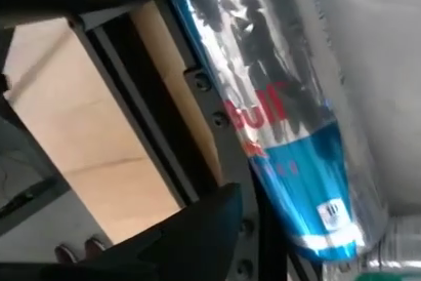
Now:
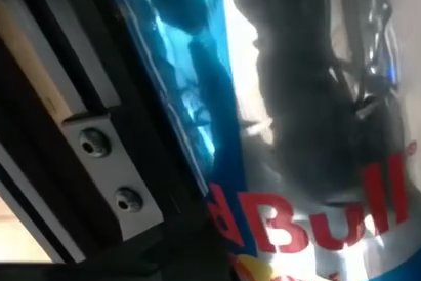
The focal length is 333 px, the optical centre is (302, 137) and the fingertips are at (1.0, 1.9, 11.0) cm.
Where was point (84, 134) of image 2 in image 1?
[197, 77]
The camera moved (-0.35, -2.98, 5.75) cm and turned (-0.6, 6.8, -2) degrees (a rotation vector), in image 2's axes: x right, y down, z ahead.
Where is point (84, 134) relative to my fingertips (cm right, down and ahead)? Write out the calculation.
Same point in image 1: (197, 77)
Lens distortion: small
Corrected for the turn = (197, 77) rotated by (0.6, -6.8, 2) degrees = (154, 66)
Disparity in x = 154 - 84 = 70 px
Pixels from centre = 154 - 302 = -148 px
Depth = (focal length · move right - pixels from centre · move ahead) / disparity = (333 · (-0.35) - (-148) · 5.75) / 70 = (-116.55 - (-851)) / 70 = 734.45 / 70 = 10.5 cm
Right of the camera = (x - centre x) · depth / focal length = (84 - 302) · 10.5 / 333 = -6.9 cm
Down from the camera = (y - centre y) · depth / focal length = (134 - 137) · 10.5 / 333 = -0.1 cm
Offset = (right, down, depth) - fingertips = (-6.9, -0.1, 10.5) - (1.0, 1.9, 11.0) = (-7.9, -2.0, -0.5) cm
Would closing now pinch that exact spot? no
